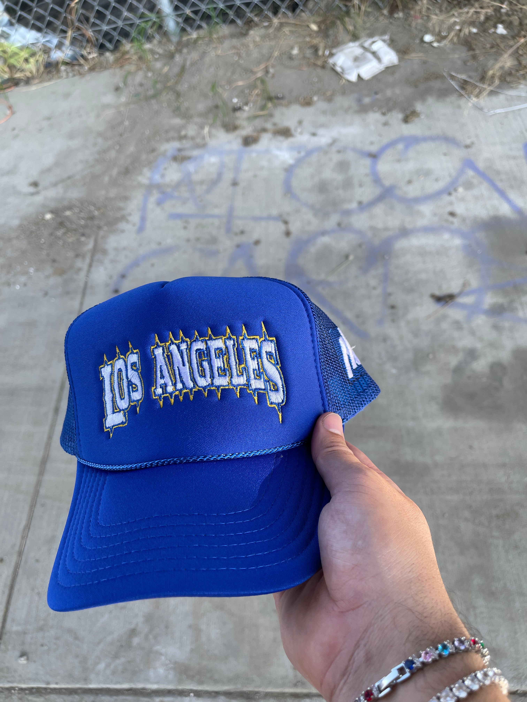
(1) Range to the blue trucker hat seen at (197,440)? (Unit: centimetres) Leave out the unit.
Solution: 30.6
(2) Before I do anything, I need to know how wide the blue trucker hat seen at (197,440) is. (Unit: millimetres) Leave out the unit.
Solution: 179
